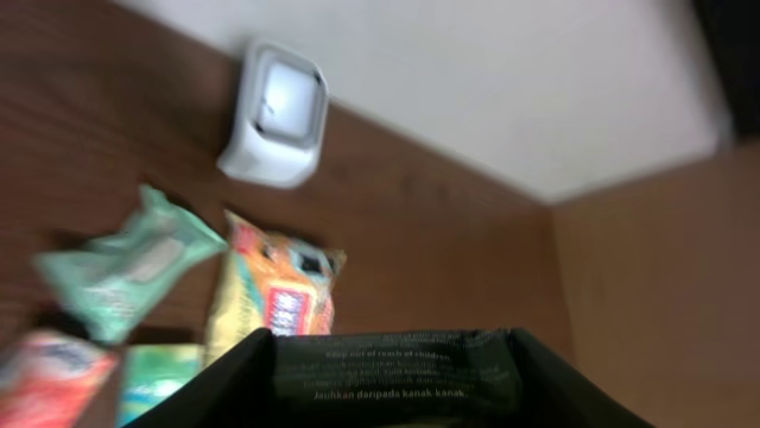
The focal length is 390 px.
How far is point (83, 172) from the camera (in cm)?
32.7
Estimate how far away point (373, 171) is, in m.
0.591
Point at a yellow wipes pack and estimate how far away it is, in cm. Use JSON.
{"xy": [280, 272], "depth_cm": 38.2}
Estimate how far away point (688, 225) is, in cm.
80.8
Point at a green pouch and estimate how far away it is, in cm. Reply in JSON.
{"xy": [112, 278], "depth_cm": 29.3}
